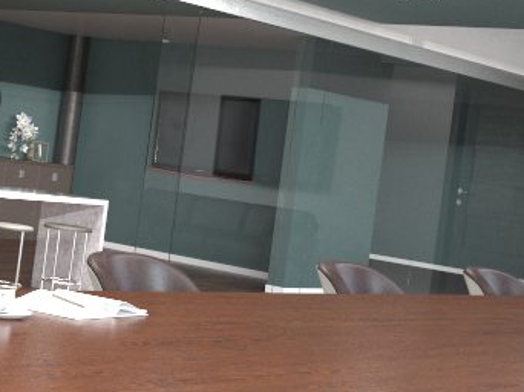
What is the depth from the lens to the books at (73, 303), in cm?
297.2
